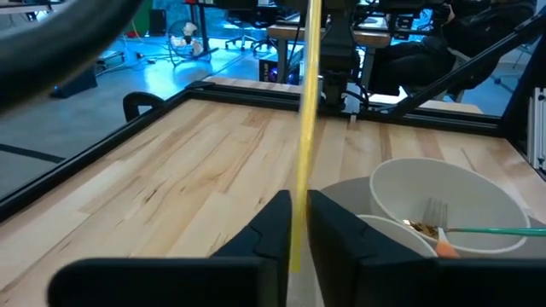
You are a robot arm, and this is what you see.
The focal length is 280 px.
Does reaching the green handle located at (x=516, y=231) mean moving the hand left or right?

right

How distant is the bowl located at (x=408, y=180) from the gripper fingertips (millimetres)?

287 mm

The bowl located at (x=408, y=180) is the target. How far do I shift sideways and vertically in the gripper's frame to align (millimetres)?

right by 158 mm / down by 92 mm

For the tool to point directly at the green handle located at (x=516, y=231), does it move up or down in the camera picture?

down

